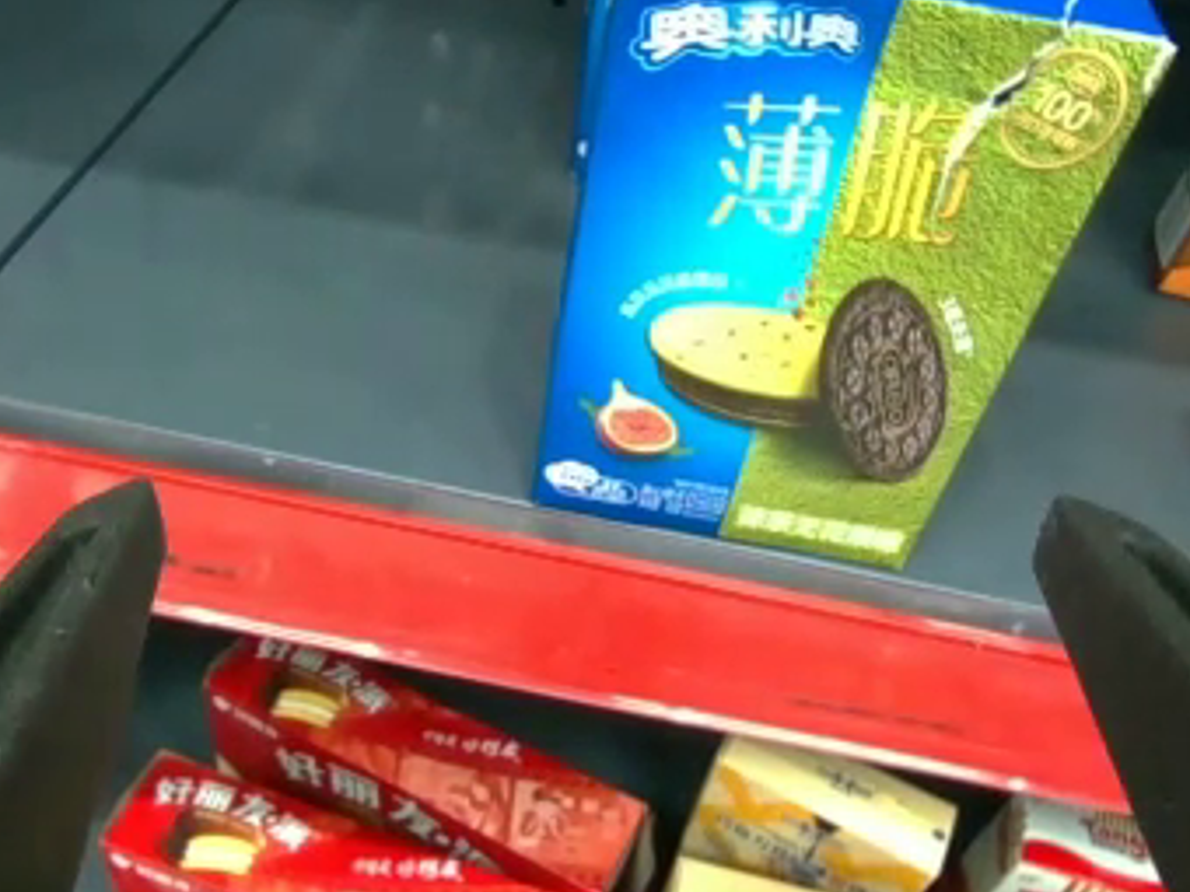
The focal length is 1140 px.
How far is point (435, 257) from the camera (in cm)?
34.1
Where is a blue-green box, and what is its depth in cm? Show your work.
Location: (848, 229)
Edge pixels: (580, 206), (1066, 262)
Size in the image = √((1066 − 580)² + (262 − 206)²) = 489 px
True size ≈ 8.9 cm
Distance from the camera = focal length × true size ÷ size in the image = 1140 × 8.9 ÷ 489 = 20.7 cm
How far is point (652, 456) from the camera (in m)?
0.248
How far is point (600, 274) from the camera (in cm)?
21.9
